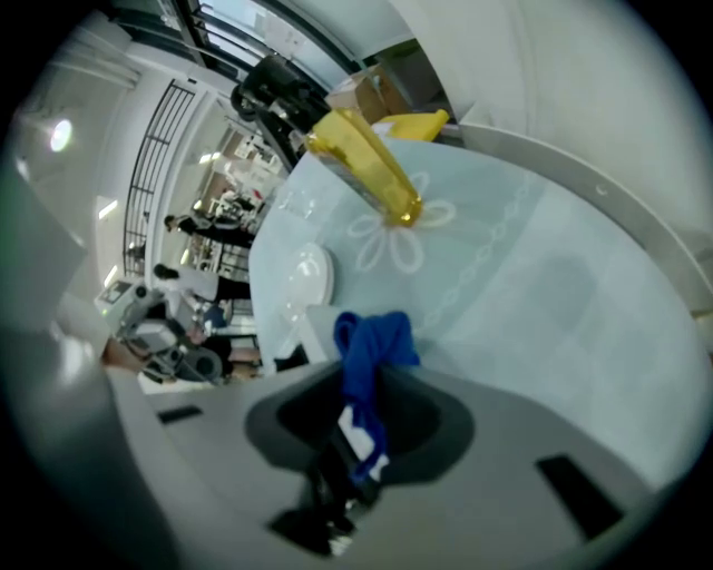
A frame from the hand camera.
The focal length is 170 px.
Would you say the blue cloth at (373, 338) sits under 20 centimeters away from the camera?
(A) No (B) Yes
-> B
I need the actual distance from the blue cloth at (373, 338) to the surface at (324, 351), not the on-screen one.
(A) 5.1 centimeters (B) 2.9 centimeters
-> A
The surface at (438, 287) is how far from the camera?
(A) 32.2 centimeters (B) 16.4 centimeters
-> B
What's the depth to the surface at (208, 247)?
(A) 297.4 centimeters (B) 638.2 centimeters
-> A
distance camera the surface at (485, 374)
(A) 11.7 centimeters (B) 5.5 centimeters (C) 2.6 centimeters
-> A
